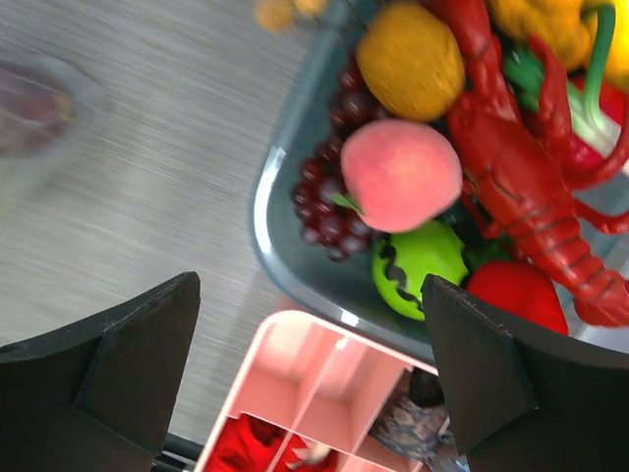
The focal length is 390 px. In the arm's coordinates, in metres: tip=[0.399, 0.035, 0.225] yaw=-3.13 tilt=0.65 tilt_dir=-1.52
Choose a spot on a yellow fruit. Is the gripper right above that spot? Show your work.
Yellow fruit: at (409, 58)
Going straight down, the gripper lands at: (317, 213)
Offset right in the image: about 0.052 m
Offset up in the image: about 0.100 m
Image right, in the arm's axes = (cos(yaw), sin(yaw)) = (cos(-3.13), sin(-3.13)) = (-1.000, -0.012)
Image up, in the arm's axes = (-sin(yaw), cos(yaw)) = (0.012, -1.000)
Move = offset right * image right + offset up * image up = 0.052 * (-1.000, -0.012) + 0.100 * (0.012, -1.000) = (-0.051, -0.101) m
Target = tip + move = (0.399, 0.035) + (-0.051, -0.101) = (0.348, -0.066) m
Length of the move = sqrt((-0.051)^2 + (-0.101)^2) = 0.113 m
Lined up (within 0.02 m)? 0.113 >= 0.02, so no
